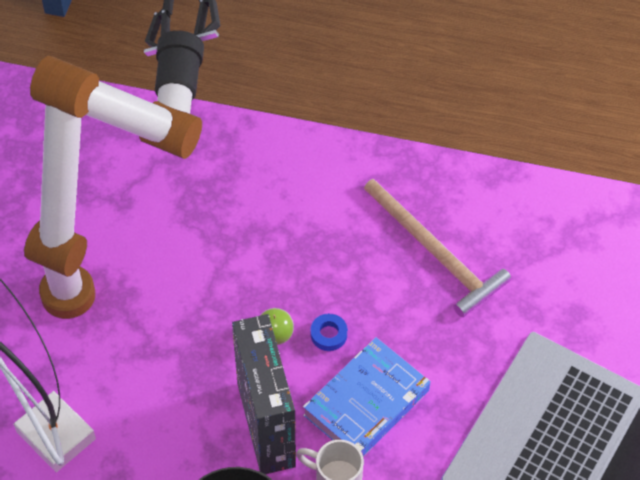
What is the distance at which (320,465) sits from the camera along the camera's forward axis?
2.326 metres

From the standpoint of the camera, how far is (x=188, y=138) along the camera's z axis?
2.316 meters

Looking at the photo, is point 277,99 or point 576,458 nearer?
point 576,458

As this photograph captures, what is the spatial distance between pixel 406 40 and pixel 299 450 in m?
1.569

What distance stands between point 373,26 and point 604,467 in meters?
1.608

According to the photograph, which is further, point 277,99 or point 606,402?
point 277,99

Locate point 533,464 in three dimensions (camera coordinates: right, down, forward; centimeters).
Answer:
(33.7, 35.4, 234.6)

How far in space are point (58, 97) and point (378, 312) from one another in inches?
26.61

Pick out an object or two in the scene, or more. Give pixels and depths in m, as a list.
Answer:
- mug (335, 461): 2.355 m
- box (265, 394): 2.191 m

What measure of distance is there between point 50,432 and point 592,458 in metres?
0.856

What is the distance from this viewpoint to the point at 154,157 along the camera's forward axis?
267.3 centimetres

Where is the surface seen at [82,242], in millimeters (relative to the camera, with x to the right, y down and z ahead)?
(-380, 4, 2379)

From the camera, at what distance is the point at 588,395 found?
7.909ft

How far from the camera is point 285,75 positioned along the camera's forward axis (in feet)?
11.696

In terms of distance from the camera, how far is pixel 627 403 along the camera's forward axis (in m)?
2.403

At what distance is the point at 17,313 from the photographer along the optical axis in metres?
2.499

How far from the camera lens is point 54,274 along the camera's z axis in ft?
7.893

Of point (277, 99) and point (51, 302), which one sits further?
point (277, 99)
